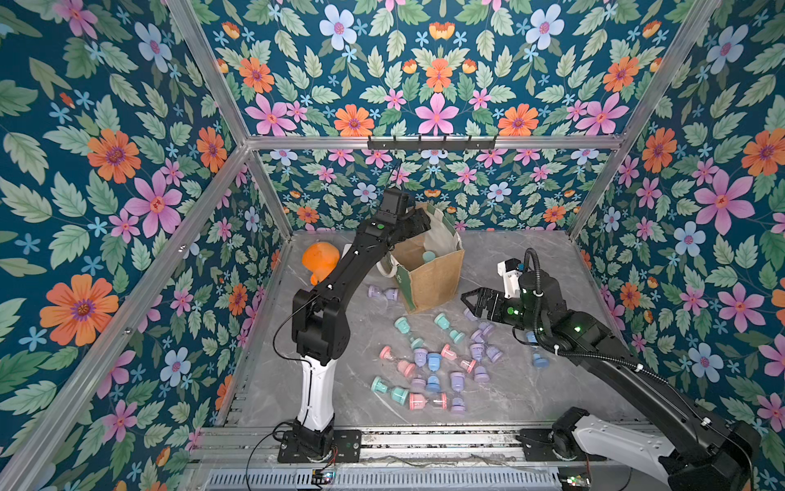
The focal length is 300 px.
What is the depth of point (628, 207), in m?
0.96
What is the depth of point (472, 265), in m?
1.12
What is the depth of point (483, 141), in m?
0.95
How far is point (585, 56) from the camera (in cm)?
78.0
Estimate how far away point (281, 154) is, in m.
0.99
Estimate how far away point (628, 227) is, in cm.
96.2
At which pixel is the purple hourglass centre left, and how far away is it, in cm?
(420, 354), 87.0 cm
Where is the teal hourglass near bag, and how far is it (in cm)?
(416, 343), 89.1 cm
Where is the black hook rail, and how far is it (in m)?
(445, 145), 0.934 m
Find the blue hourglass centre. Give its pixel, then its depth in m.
(433, 359), 0.877 m
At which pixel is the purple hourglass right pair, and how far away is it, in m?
(494, 354), 0.872 m
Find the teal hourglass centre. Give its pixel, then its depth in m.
(440, 319), 0.952 m
